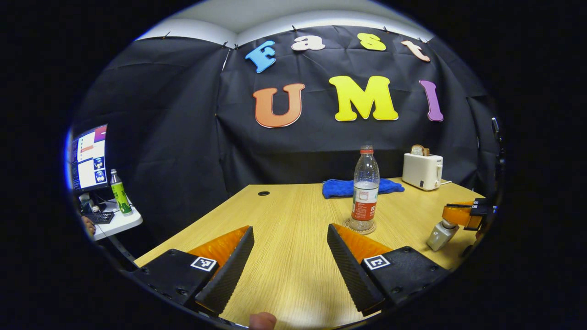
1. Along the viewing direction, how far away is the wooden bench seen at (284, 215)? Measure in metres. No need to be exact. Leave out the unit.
0.40
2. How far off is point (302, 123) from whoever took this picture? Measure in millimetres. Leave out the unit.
691
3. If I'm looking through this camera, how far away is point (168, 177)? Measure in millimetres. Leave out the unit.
513
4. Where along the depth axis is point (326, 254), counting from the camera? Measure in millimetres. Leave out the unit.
227
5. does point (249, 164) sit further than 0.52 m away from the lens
yes
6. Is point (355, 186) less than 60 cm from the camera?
yes
